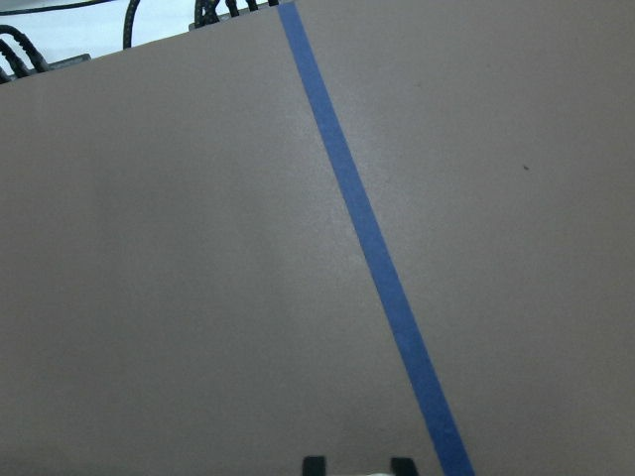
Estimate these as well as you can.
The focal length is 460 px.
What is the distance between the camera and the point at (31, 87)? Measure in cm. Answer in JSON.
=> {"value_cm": 24.4}
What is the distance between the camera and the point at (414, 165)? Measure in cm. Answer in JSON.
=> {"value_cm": 21.0}
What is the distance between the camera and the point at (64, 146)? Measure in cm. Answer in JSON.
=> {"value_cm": 22.7}
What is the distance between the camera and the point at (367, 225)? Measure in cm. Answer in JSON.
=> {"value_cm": 20.0}
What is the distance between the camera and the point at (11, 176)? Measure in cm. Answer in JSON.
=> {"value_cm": 22.2}
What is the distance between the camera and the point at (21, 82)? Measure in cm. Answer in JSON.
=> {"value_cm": 24.6}
